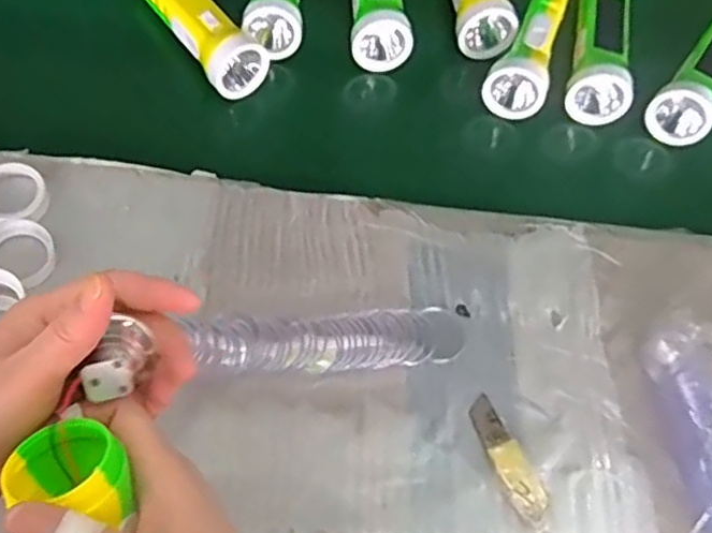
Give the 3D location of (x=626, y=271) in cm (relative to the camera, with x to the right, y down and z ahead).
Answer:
(20.8, 0.7, 55.7)

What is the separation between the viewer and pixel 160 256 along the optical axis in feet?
1.605

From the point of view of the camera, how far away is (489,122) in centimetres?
65.1

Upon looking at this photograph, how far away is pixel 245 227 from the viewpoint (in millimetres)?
518

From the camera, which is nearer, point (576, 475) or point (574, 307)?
point (576, 475)

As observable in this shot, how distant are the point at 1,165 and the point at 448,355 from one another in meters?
0.368

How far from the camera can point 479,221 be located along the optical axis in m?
0.564

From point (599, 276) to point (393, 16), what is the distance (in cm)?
27.8

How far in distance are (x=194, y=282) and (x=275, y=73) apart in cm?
25.0

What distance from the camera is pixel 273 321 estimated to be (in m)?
0.484

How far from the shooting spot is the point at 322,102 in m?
0.646

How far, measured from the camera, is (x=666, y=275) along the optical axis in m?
0.555

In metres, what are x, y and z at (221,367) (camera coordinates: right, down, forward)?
(-0.095, 0.072, 0.460)

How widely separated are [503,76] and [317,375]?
308 millimetres

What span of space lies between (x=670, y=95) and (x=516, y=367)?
0.281 m

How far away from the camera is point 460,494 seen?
45.2 centimetres

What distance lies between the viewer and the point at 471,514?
0.448 m

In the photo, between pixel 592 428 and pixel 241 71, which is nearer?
pixel 592 428

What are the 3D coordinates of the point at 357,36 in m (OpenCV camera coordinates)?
(-0.002, -0.196, 0.606)

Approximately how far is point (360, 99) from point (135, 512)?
0.472 metres

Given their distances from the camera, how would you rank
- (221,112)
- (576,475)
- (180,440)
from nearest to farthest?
(180,440) < (576,475) < (221,112)

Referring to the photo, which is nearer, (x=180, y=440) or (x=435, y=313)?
(x=180, y=440)

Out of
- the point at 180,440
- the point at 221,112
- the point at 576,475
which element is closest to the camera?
the point at 180,440
